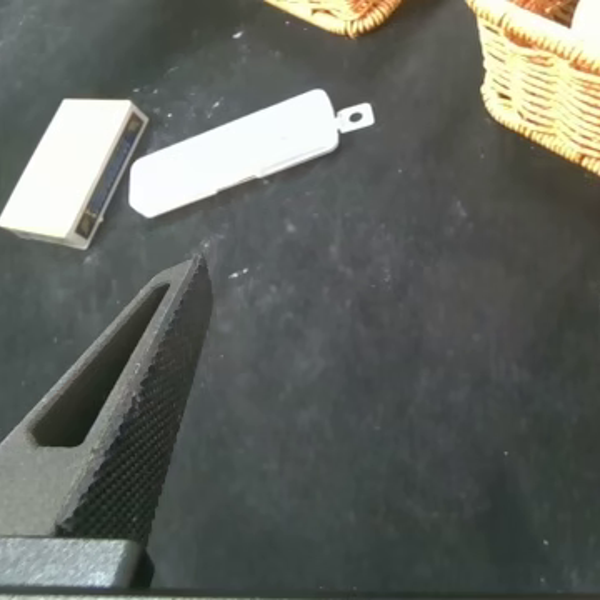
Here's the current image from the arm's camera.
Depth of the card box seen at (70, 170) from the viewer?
About 33.1 centimeters.

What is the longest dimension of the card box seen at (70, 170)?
About 9.9 centimeters.

